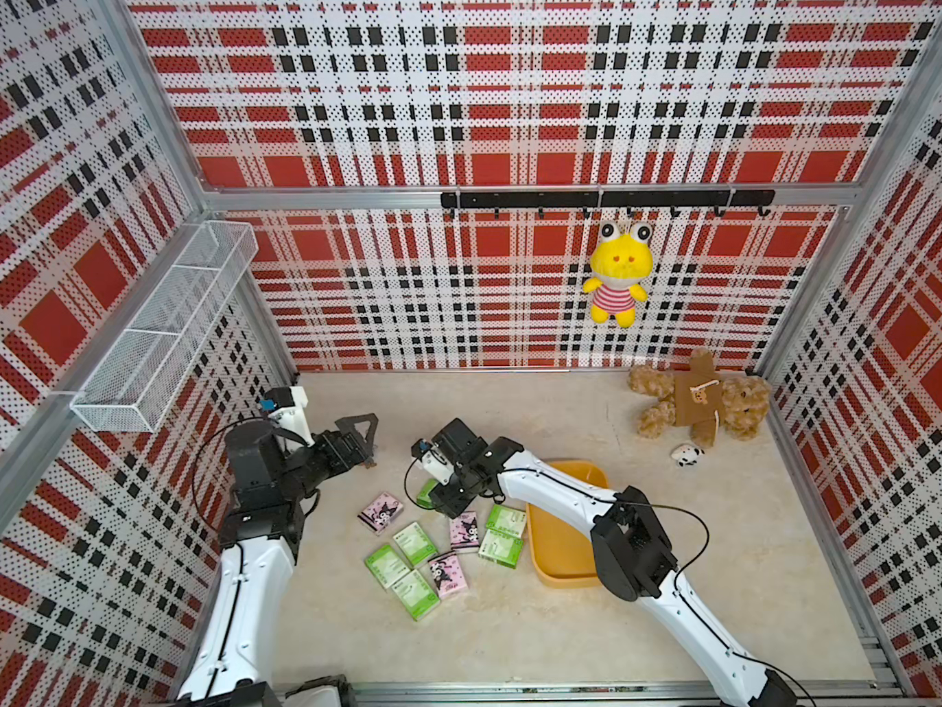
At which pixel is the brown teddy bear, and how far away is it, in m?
(698, 397), 1.087 m
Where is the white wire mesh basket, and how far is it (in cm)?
(132, 390), 69.6 cm
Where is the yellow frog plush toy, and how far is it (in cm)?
(621, 261), 93.6 cm
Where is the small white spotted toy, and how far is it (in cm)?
(684, 455), 106.1 cm
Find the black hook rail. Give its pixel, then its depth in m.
(717, 199), 0.899 m
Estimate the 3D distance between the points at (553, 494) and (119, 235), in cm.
73.7
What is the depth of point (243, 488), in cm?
59.7
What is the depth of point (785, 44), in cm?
75.4
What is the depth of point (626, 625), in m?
0.861
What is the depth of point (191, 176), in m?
0.862
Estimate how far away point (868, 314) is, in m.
0.931
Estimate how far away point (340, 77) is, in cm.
78.0
